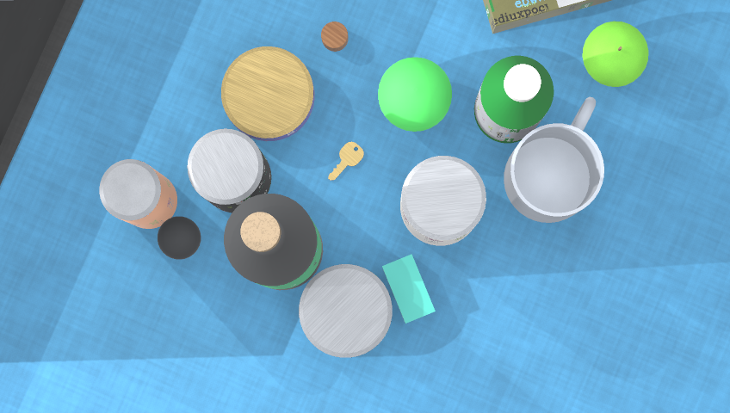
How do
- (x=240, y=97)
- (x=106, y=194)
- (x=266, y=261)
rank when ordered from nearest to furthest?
1. (x=266, y=261)
2. (x=106, y=194)
3. (x=240, y=97)

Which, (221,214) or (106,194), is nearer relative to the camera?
(106,194)

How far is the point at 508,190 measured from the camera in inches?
65.73

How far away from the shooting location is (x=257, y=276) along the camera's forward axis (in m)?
1.496

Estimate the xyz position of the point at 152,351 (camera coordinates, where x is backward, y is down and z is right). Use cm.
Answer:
(-169.1, 13.4, -19.6)

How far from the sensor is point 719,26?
170.6cm

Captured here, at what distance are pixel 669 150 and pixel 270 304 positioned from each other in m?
0.397

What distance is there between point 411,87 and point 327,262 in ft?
0.610

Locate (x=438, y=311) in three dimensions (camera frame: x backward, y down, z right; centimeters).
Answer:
(-169.1, 9.8, 6.8)

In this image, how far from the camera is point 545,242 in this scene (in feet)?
5.557

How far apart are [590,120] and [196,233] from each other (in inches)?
14.94

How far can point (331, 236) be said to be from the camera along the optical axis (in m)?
1.696

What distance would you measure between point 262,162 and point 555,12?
0.316 meters

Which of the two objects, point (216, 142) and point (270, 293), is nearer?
point (216, 142)

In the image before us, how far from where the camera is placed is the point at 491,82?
5.103ft

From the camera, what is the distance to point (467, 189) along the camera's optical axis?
1588 millimetres

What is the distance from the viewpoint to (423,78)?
1.640m
